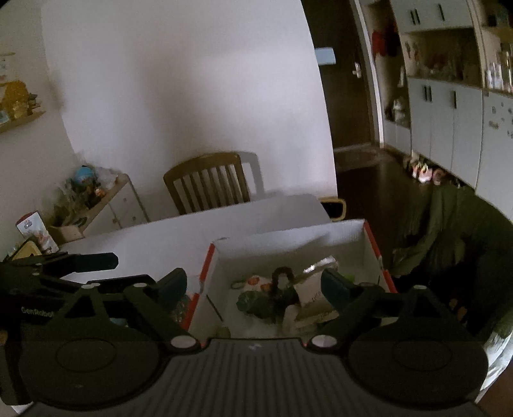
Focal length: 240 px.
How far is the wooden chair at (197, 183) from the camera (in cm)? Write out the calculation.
Real size ≈ 43.5 cm
Edge pixels: (168, 190), (244, 174)
Size in the image = √((244 − 168)² + (190 − 174)²) = 78 px
Distance from the camera = focal length × real size / size in the image = 240 × 43.5 / 78 = 133.8 cm
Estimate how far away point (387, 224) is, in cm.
159.1
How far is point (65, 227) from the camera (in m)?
0.842
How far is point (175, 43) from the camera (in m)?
0.992
